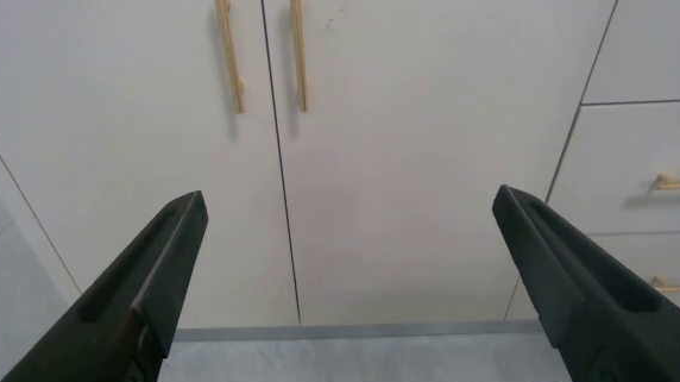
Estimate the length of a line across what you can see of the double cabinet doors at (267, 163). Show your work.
Actual size ≈ 78.5 cm
Edges: (5, 163), (556, 163)
Apparent size = 556 - 5 = 551 px
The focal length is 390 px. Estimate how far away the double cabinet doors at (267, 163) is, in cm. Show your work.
Distance from the camera = focal length × actual size / apparent size = 390 × 78.5 / 551 = 55.6 cm
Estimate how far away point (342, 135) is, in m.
0.52
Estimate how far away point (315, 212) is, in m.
0.60
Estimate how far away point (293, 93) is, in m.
0.49
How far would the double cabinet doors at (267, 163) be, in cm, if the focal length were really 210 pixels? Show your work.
Distance from the camera = focal length × actual size / apparent size = 210 × 78.5 / 551 = 29.9 cm
